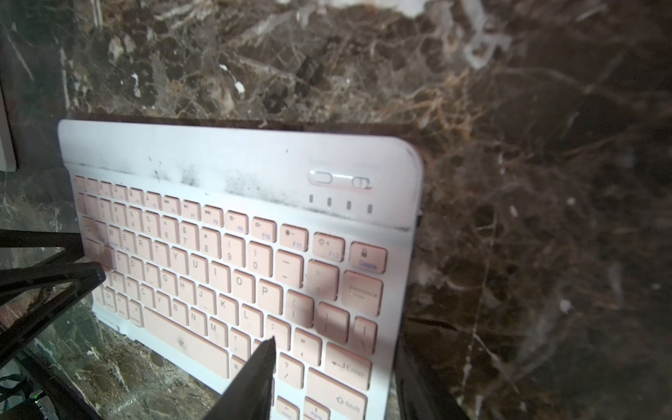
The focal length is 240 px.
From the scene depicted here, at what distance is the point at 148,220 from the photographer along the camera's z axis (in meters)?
0.139

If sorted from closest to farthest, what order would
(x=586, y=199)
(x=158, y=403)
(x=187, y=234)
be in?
(x=586, y=199), (x=187, y=234), (x=158, y=403)

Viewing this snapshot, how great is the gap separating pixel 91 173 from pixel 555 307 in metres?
0.252

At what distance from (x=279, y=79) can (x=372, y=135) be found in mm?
46

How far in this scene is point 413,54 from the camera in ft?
0.247

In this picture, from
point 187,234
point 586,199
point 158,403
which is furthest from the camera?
point 158,403

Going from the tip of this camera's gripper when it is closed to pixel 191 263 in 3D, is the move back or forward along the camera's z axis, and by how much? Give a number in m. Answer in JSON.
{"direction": "forward", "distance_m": 0.033}

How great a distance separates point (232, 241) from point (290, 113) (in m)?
0.061

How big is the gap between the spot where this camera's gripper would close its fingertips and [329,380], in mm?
19

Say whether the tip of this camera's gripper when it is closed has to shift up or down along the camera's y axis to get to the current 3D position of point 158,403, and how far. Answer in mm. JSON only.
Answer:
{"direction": "down", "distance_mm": 95}

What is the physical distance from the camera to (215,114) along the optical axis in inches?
4.50

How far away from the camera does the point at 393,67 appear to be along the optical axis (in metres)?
0.078

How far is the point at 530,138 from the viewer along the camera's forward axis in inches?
2.63

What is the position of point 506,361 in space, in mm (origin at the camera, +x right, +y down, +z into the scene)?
(59, 46, 80)

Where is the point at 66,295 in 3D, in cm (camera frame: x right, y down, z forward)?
(-16.8, 4.7, 14.8)

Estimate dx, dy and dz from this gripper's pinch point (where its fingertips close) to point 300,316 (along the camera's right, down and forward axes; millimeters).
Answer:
(-15, -9, 8)

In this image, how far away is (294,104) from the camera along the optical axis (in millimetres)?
96

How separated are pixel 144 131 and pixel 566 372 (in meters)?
0.205

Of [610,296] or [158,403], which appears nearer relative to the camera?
[610,296]

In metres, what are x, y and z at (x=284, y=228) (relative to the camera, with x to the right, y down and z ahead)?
(-0.020, 0.005, 0.099)

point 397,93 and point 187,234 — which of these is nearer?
point 397,93

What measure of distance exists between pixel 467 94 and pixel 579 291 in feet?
0.206

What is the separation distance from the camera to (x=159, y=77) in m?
0.126

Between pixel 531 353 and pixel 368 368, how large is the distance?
0.182 ft

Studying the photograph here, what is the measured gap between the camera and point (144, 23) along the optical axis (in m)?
0.124

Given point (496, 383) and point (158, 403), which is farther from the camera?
point (158, 403)

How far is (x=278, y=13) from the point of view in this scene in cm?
9.2
